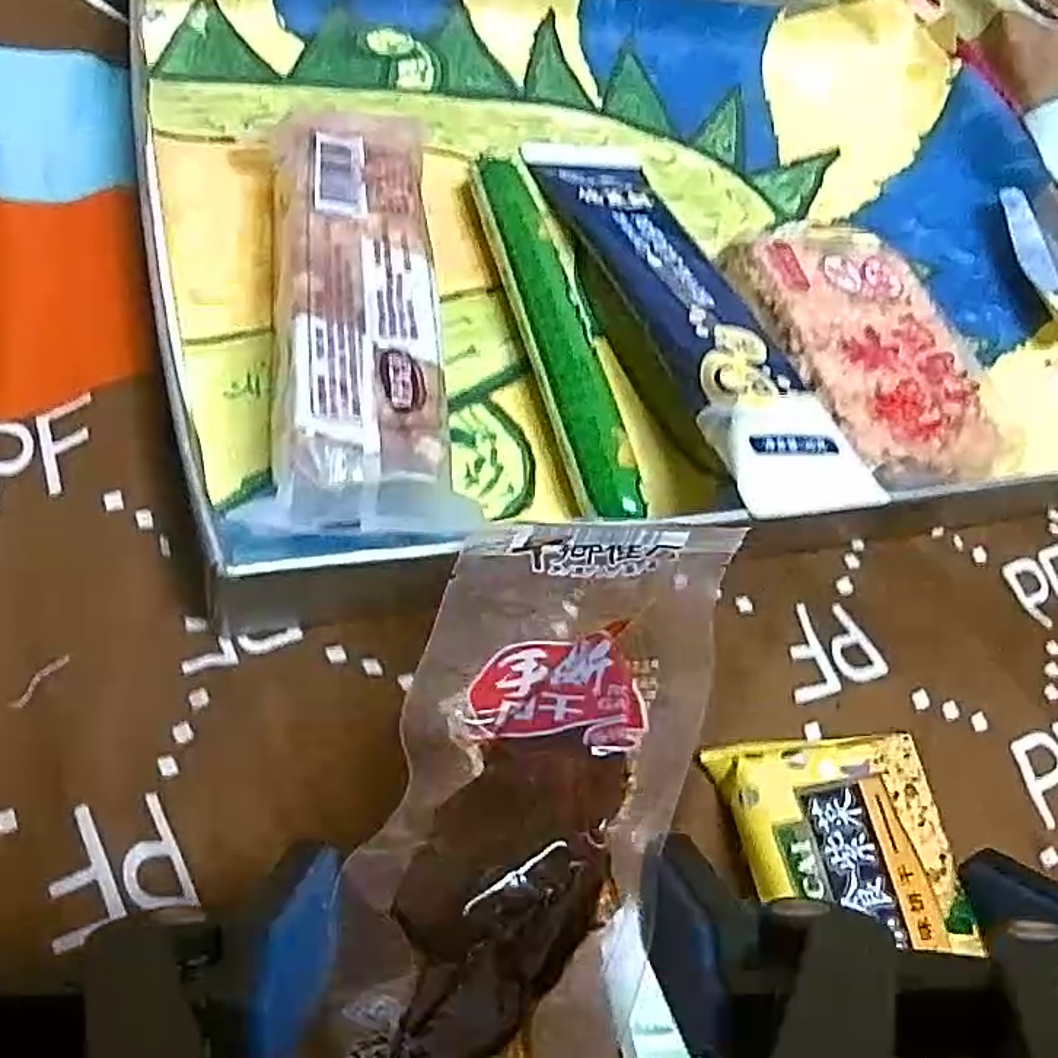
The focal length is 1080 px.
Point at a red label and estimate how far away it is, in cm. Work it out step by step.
Position in the image: (534, 690)
Edge pixels: (467, 716), (634, 684)
Size in pixels = sqrt((634 - 467)^2 + (716 - 684)^2) = 170 px
Actual size ≈ 2.7 cm
Distance from the camera = focal length * actual size / size in pixels = 1080 * 2.7 / 170 = 17.2 cm
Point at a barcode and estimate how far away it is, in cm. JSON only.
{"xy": [338, 169], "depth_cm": 27.4}
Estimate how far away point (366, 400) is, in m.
0.244
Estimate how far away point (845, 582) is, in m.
0.292
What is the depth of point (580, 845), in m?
0.148
